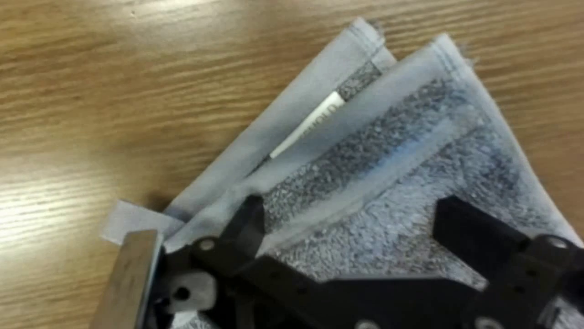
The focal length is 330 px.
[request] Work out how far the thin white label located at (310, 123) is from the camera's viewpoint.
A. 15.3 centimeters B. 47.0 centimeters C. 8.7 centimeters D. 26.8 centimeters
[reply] A
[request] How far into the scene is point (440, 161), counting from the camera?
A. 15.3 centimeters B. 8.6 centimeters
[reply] A
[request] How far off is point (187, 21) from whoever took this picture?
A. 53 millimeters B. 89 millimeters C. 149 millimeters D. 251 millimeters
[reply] C
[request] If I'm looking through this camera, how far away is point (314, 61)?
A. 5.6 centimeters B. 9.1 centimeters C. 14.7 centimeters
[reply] C
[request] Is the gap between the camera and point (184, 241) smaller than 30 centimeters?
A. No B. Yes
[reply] B
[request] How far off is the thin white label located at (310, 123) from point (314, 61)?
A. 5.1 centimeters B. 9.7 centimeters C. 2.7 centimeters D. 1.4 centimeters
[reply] C
